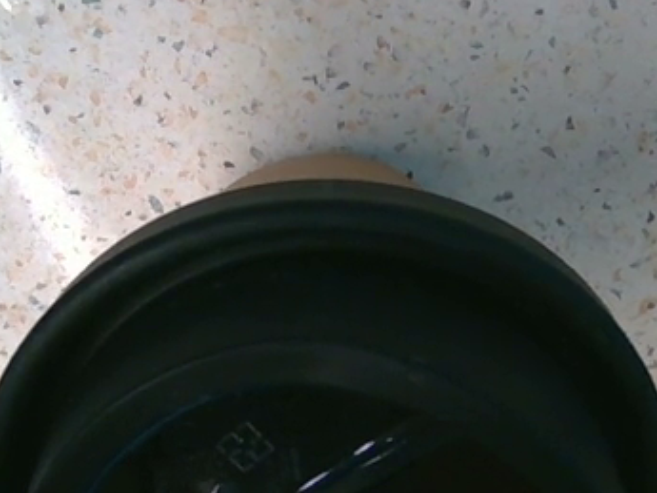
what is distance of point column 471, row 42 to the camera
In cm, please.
16.6 cm
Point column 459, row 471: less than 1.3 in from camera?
no
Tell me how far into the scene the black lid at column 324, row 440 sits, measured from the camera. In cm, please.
7.5 cm
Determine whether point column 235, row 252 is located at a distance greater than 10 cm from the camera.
no
